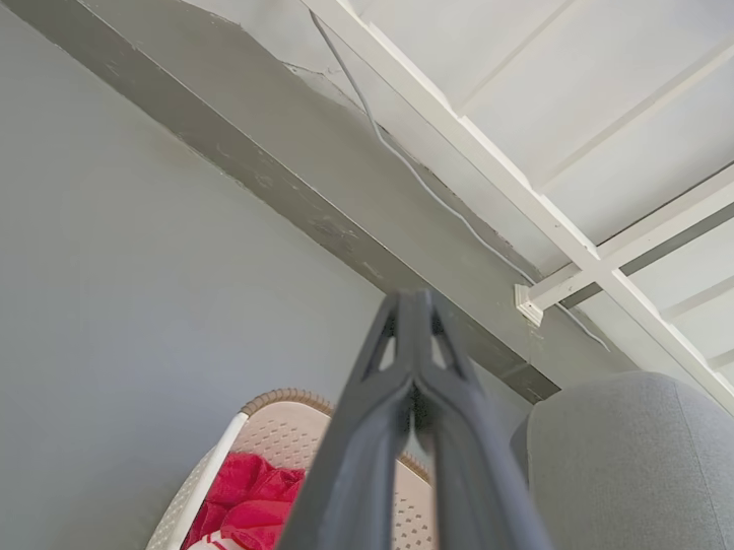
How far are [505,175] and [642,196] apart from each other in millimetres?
440

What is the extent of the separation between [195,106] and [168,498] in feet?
1.576

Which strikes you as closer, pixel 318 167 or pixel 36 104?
pixel 36 104

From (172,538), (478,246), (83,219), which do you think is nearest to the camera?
(172,538)

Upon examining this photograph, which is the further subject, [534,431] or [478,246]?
[478,246]

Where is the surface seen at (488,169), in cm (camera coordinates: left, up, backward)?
(-19.5, 16.9, -78.3)

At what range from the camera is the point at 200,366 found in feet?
1.783

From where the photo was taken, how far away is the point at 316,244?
2.528ft

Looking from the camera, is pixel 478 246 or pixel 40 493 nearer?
pixel 40 493

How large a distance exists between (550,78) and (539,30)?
0.898ft

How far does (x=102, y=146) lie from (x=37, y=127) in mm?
68

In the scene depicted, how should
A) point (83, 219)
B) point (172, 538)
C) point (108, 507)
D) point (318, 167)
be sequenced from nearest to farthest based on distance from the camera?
point (172, 538), point (108, 507), point (83, 219), point (318, 167)

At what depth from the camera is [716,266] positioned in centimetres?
101.9

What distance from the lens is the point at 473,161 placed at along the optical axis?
0.779 m

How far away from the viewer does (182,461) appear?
480 mm

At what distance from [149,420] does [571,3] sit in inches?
27.66

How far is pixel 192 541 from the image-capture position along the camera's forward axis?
0.407m

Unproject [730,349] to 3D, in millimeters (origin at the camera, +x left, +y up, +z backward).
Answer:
(-796, -163, -1025)

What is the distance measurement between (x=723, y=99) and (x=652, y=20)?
210mm

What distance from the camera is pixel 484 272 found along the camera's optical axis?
0.934 metres

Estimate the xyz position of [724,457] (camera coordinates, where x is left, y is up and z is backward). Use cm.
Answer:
(-40.6, -20.8, -52.8)

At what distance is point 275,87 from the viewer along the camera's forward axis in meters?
0.795

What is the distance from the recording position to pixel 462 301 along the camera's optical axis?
2.707ft
